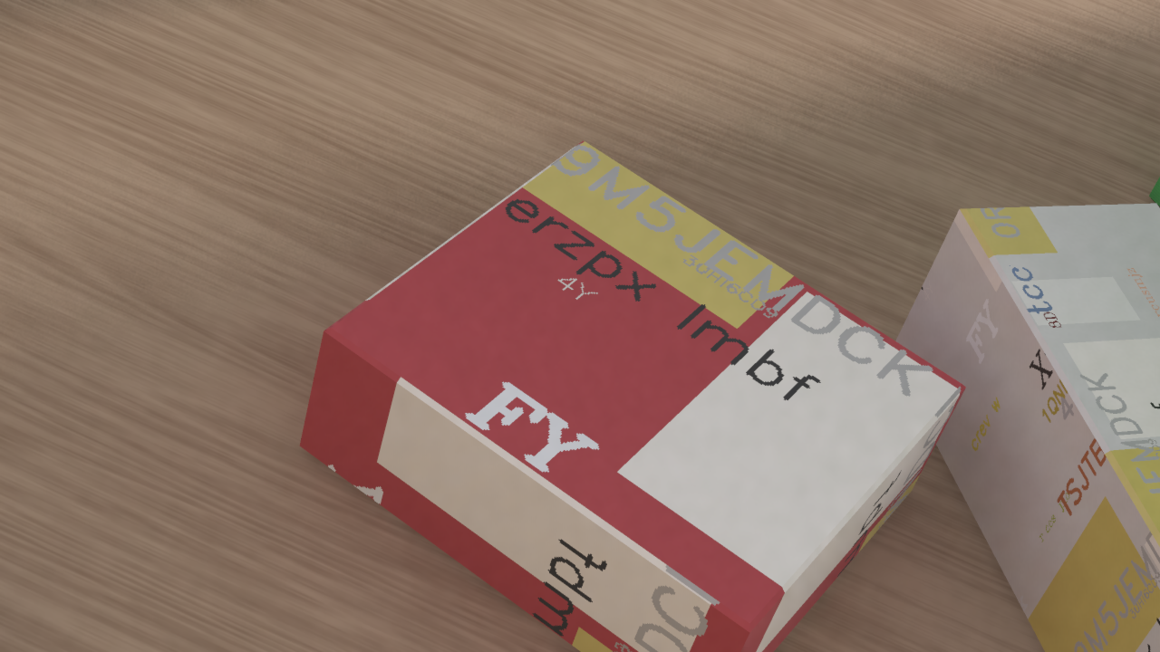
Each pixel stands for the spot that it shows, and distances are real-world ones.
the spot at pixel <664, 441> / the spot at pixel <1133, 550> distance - 8 centimeters
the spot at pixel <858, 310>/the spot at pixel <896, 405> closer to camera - the spot at pixel <896, 405>
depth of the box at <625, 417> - 33 centimeters
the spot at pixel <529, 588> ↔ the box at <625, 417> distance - 3 centimeters
